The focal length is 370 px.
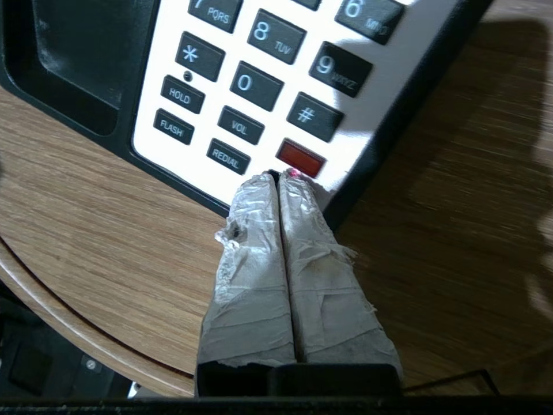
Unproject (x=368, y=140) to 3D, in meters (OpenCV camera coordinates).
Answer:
(0.026, -0.019, 0.108)

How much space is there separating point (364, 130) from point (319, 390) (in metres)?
0.071

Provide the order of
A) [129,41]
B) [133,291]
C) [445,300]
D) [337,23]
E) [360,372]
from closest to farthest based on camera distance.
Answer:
[360,372] < [337,23] < [129,41] < [445,300] < [133,291]

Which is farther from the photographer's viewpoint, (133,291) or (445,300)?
(133,291)

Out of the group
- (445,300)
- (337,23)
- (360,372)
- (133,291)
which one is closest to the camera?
(360,372)

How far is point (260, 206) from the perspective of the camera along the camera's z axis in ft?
0.347

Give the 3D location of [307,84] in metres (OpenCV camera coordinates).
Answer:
(0.009, -0.034, 0.104)

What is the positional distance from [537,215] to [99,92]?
6.66 inches

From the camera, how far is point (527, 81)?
0.401ft

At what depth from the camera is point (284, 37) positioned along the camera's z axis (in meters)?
0.100

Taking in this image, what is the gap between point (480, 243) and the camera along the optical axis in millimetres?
147

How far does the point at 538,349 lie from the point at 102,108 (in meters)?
0.200

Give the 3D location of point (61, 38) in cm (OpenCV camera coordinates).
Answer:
(-8.2, -6.5, 13.3)

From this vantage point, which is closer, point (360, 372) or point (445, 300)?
point (360, 372)

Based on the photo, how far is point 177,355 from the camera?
20.4 centimetres

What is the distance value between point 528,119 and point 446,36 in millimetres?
54

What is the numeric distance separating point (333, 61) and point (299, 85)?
0.036 ft

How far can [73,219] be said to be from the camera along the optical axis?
0.187 m

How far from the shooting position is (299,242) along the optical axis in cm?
9.5

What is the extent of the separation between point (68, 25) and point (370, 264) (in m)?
0.153

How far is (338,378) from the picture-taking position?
6.5cm

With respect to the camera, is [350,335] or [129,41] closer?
[350,335]

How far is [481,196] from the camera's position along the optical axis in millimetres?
140
